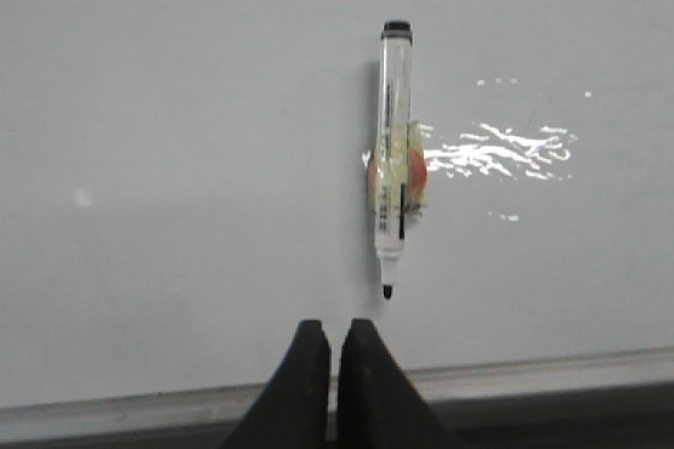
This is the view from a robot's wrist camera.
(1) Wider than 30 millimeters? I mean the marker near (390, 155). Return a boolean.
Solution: false
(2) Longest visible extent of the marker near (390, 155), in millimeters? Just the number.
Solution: 134
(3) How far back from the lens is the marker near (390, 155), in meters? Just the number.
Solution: 0.284
